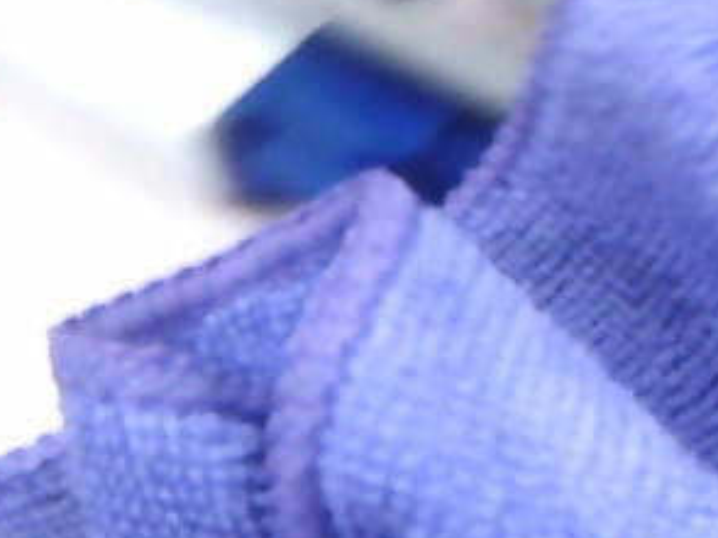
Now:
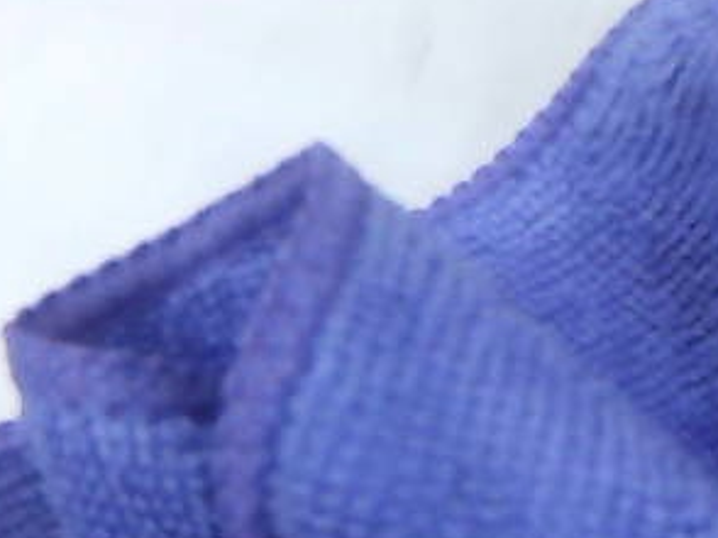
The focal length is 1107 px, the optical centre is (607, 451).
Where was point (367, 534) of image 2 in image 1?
moved
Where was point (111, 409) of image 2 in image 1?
moved
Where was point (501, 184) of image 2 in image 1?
moved
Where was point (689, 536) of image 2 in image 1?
moved
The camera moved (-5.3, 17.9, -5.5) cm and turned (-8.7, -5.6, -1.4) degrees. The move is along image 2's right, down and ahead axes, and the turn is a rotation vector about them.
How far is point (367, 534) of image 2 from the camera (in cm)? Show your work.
Match in image 1: it moved, so can't triangulate
Depth ≈ 8.8 cm
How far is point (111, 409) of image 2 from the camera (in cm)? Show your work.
Match in image 1: it moved, so can't triangulate
Depth ≈ 9.8 cm
